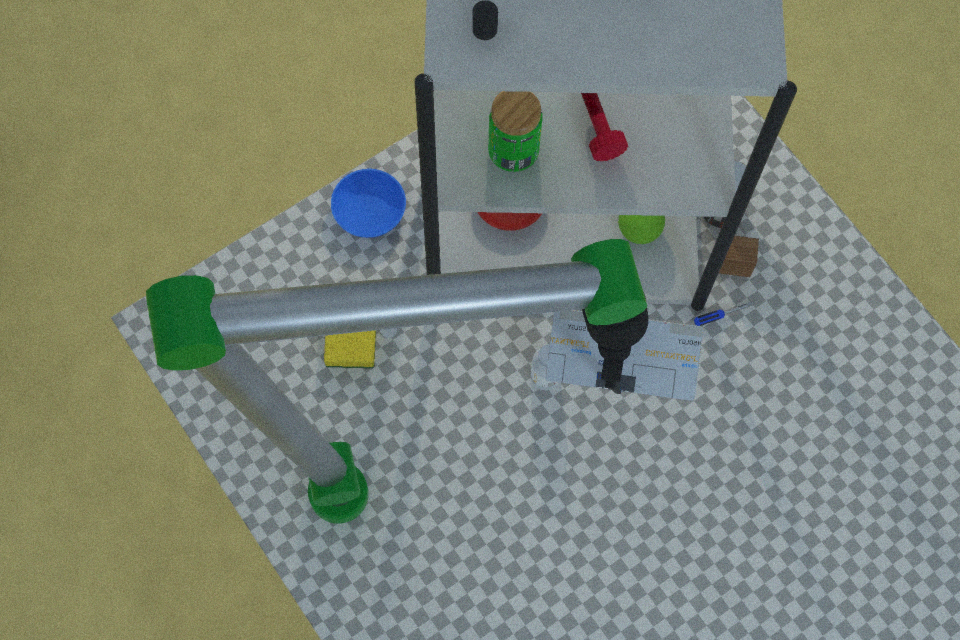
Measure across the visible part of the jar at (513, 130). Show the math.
Physical size ≈ 6.3 cm
Opposite edges: (489, 130), (540, 132)
Size in pixels = √((540 - 489)² + (132 - 130)²) = 51 px
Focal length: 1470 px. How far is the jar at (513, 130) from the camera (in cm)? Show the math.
Depth = focal length × physical size / size in pixels = 1470 × 6.3 / 51 = 181.6 cm
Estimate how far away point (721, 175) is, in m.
1.91
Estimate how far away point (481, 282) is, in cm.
145.6
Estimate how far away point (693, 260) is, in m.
2.21
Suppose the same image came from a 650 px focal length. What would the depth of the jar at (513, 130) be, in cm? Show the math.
Depth = focal length × physical size / size in pixels = 650 × 6.3 / 51 = 80.3 cm
